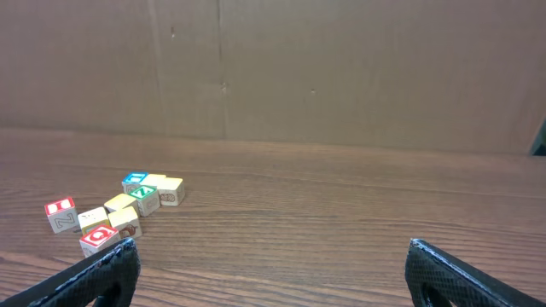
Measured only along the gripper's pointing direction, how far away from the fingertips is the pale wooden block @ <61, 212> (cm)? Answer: 21.8 centimeters more.
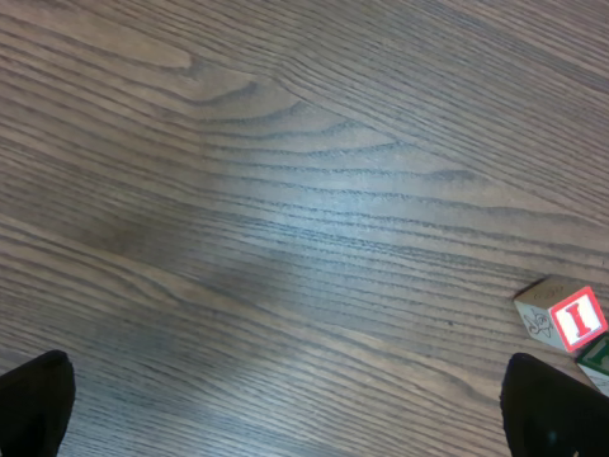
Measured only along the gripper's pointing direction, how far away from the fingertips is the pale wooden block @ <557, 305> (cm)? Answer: 12.2 centimeters more.
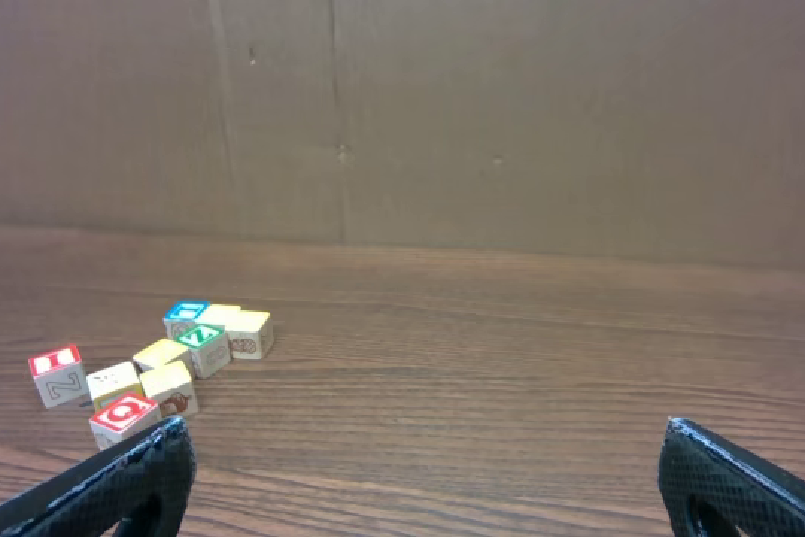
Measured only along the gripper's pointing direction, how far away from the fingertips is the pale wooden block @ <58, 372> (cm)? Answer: 21.8 centimeters more.
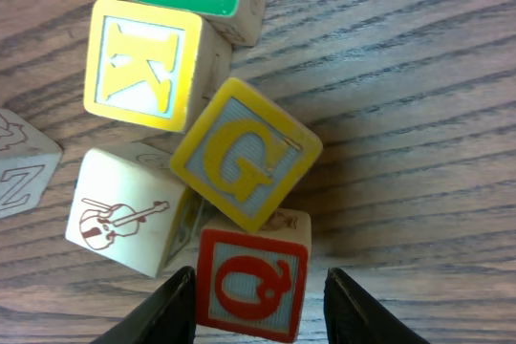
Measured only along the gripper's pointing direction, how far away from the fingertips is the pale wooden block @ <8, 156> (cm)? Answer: 1.9 centimeters more.
